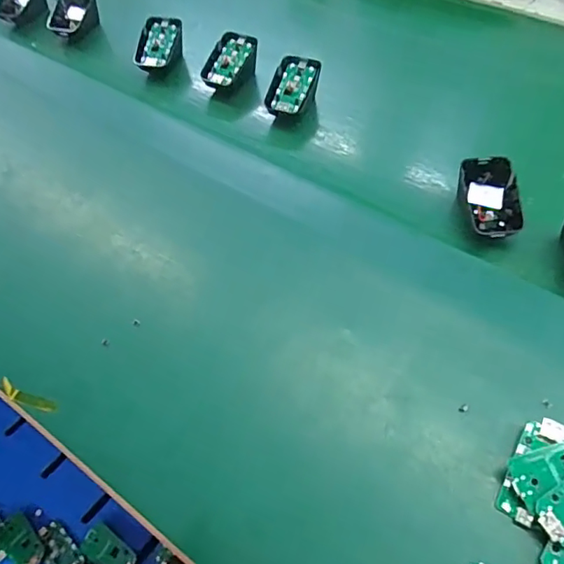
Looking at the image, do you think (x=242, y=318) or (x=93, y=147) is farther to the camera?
(x=93, y=147)

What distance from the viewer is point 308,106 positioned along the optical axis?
0.54 meters

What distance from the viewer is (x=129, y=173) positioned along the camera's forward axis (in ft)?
1.59

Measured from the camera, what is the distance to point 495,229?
41.8 centimetres

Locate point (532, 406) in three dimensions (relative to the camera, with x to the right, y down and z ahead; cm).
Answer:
(16.6, 8.3, 33.6)

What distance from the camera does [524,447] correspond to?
31.7 centimetres

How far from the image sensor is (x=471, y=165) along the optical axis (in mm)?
432

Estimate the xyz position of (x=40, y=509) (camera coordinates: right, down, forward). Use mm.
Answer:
(-255, 241, 537)

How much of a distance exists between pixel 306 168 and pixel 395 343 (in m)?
0.20

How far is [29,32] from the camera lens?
0.67 metres

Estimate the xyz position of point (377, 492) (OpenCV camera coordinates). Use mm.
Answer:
(61, 134, 323)

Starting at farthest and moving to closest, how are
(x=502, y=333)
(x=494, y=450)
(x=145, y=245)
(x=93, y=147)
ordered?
(x=93, y=147), (x=145, y=245), (x=502, y=333), (x=494, y=450)

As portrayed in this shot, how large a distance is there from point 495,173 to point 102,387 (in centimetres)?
35.7

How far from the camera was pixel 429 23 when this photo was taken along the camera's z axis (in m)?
0.73

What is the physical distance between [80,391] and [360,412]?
19.7 centimetres

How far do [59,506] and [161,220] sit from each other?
13.12 inches

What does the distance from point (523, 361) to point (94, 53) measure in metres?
0.61

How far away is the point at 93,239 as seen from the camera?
0.44 metres

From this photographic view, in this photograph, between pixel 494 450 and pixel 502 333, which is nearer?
pixel 494 450

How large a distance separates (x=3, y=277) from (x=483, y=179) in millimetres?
406

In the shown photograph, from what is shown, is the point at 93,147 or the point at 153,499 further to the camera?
the point at 93,147

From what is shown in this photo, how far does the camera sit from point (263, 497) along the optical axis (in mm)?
327

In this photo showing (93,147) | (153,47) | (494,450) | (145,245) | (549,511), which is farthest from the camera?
(153,47)
